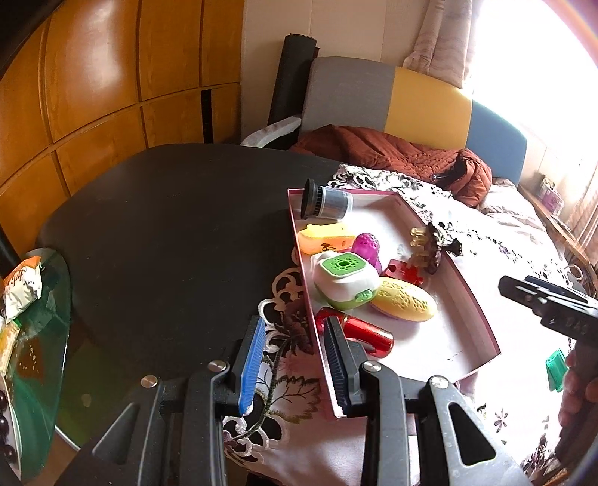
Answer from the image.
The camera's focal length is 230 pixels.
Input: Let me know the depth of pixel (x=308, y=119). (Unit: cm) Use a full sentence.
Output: Relative to the camera, pixel (x=308, y=119) sits at a depth of 91.1 centimetres.
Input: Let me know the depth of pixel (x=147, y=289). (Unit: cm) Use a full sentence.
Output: Relative to the camera, pixel (x=147, y=289) sits at a depth of 22.5 centimetres.
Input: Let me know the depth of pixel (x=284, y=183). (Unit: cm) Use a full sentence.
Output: Relative to the camera, pixel (x=284, y=183) sits at a depth of 40.6 centimetres.
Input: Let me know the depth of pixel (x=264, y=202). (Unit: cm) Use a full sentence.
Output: Relative to the camera, pixel (x=264, y=202) sits at a depth of 35.4 centimetres.
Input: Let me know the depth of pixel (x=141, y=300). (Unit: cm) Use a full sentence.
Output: Relative to the camera, pixel (x=141, y=300) sits at a depth of 21.5 centimetres.
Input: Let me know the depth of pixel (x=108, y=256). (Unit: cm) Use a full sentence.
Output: Relative to the camera, pixel (x=108, y=256) sits at a depth of 25.6 centimetres.
